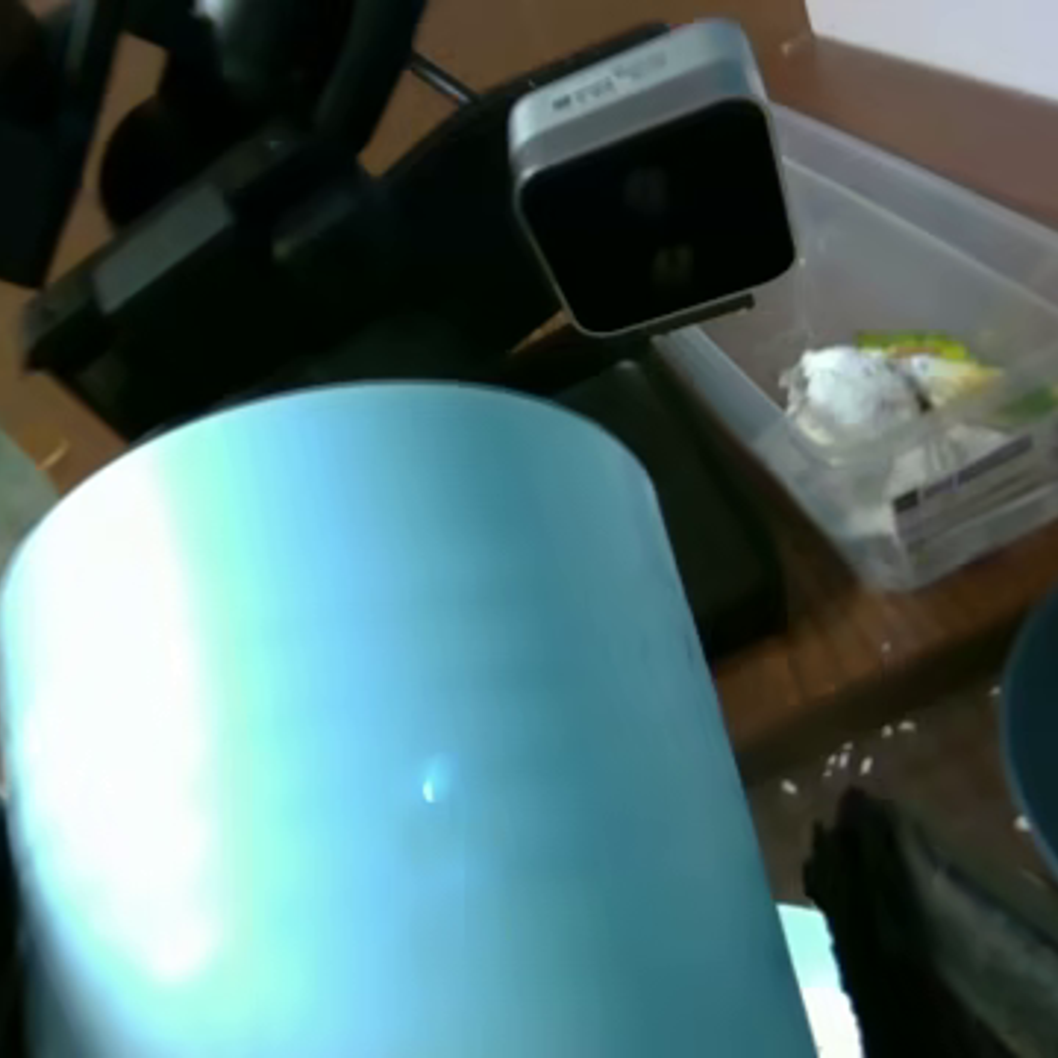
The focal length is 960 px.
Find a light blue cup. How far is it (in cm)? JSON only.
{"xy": [389, 841], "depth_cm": 7.0}
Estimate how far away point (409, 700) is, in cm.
7.5
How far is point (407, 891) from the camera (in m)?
0.069
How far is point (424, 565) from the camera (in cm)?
7.9
